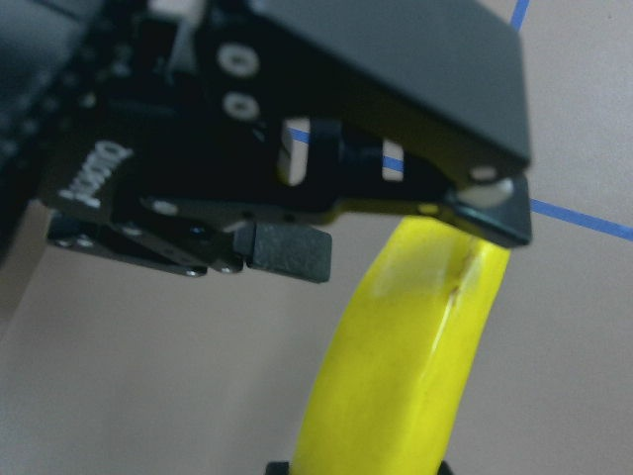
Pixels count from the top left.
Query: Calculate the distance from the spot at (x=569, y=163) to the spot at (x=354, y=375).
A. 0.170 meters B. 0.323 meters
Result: B. 0.323 meters
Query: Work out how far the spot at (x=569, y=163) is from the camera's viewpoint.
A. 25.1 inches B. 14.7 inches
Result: B. 14.7 inches
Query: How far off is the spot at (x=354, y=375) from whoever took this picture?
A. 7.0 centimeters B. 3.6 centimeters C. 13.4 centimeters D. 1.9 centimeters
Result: C. 13.4 centimeters
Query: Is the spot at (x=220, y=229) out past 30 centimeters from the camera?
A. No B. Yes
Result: A. No
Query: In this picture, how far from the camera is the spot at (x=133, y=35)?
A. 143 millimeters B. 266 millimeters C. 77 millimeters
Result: C. 77 millimeters
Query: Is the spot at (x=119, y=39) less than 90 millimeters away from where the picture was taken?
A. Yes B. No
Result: A. Yes
